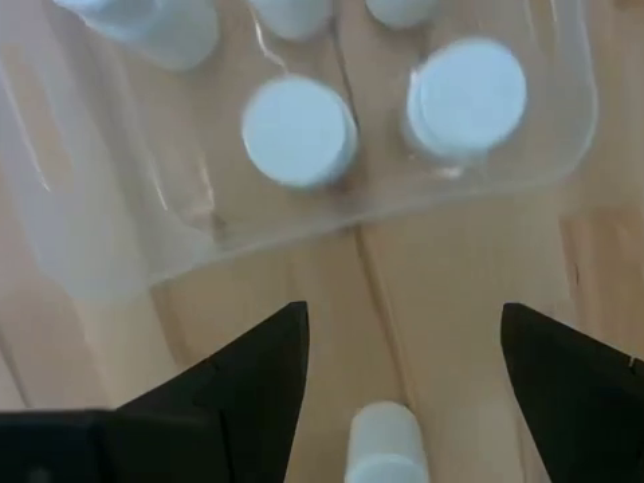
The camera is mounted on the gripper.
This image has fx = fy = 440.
From the end effector fingertips to the bottle at (168, 28) it is 15 cm.
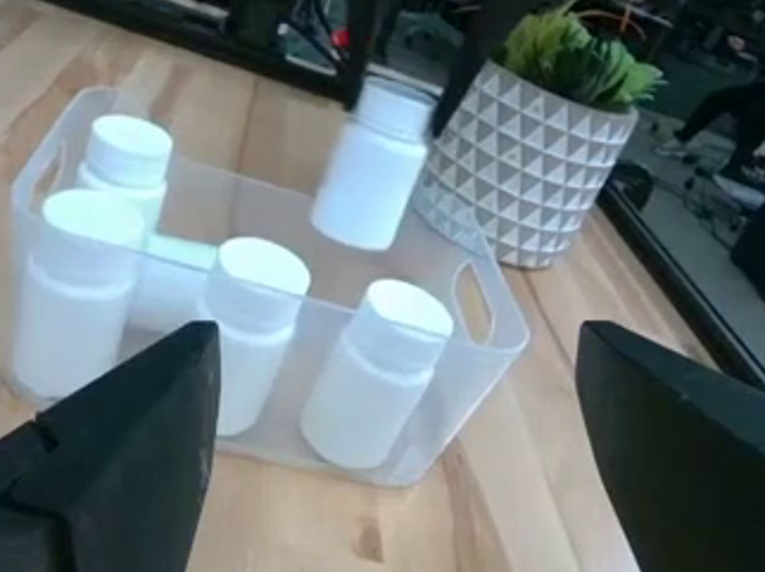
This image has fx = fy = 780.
From the end effector fingertips to the cap at (129, 148) it is 25 cm.
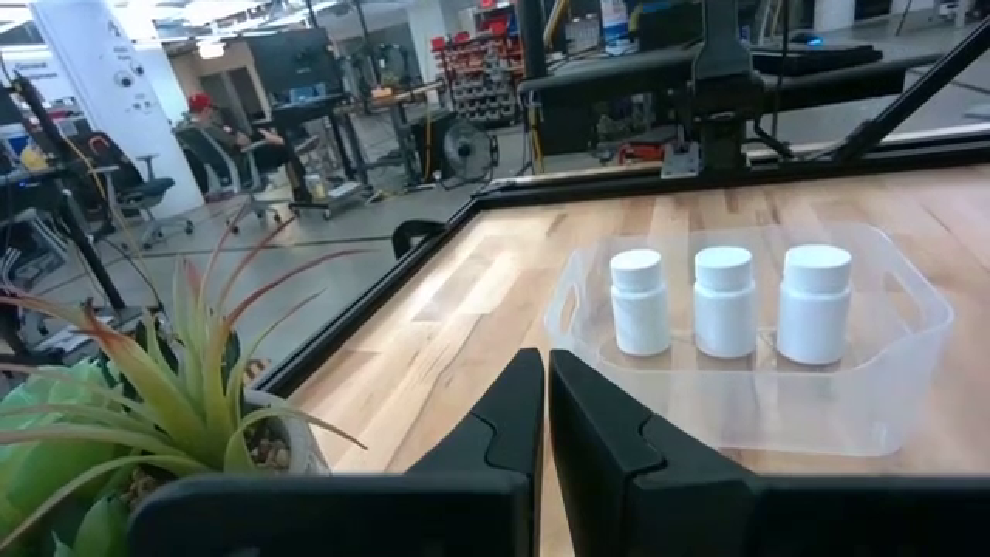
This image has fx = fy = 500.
From the end effector fingertips to the bottle at (638, 280) it is 26 cm.
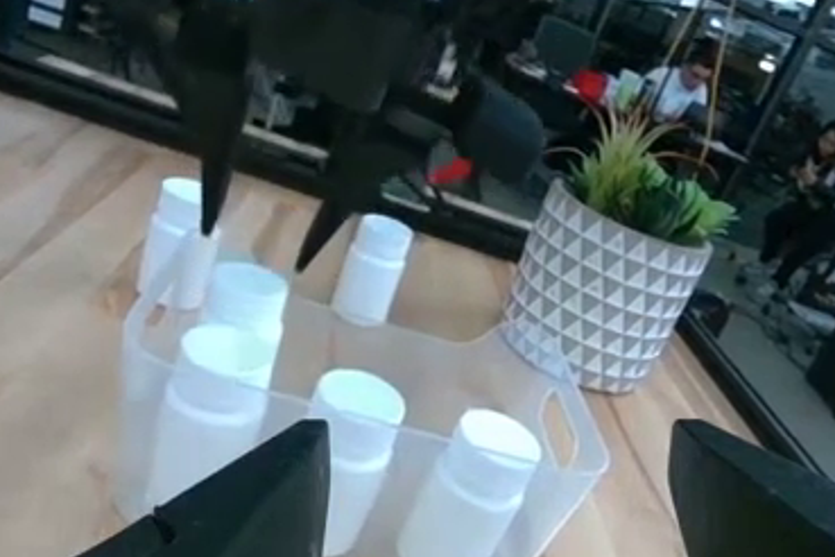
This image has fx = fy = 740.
From the end effector fingertips to the potted plant at (630, 220) it is 44 cm.
